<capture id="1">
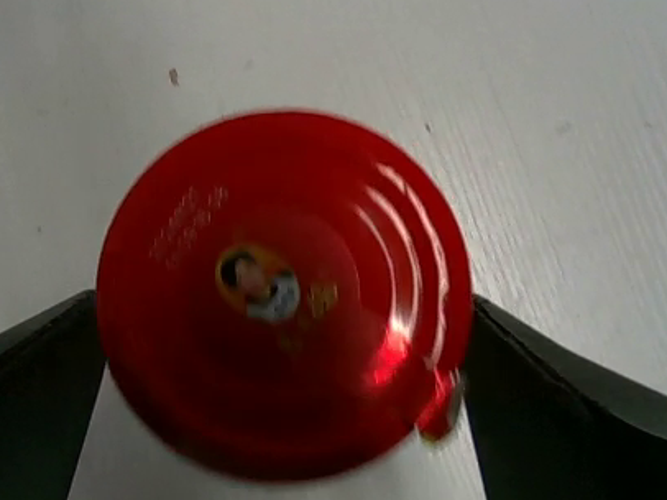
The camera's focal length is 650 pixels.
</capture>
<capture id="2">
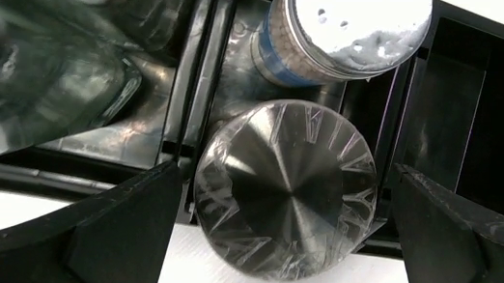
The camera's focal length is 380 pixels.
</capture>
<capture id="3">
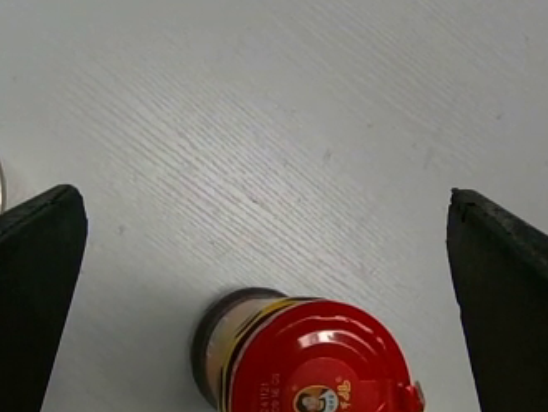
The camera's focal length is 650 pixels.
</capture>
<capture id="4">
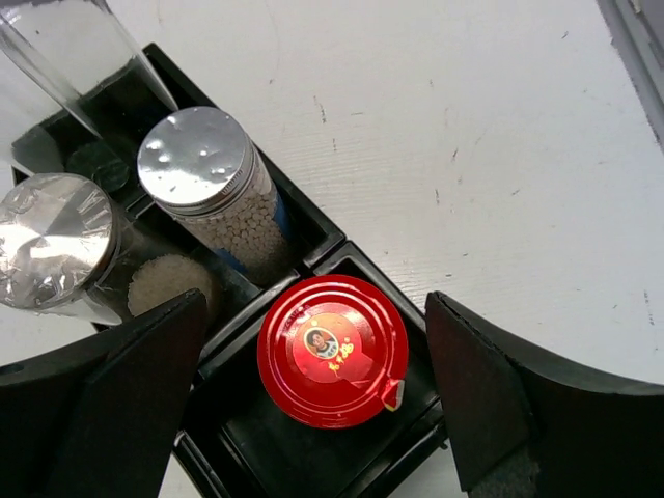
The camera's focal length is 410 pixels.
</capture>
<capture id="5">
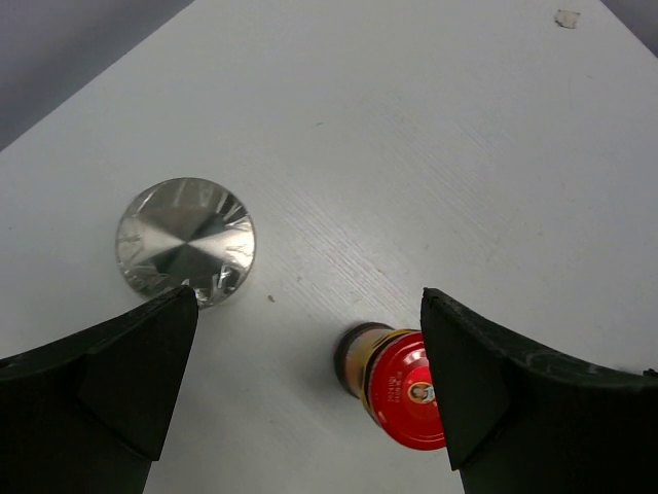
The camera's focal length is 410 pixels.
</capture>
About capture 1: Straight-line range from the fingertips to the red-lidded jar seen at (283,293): 4.1 cm.
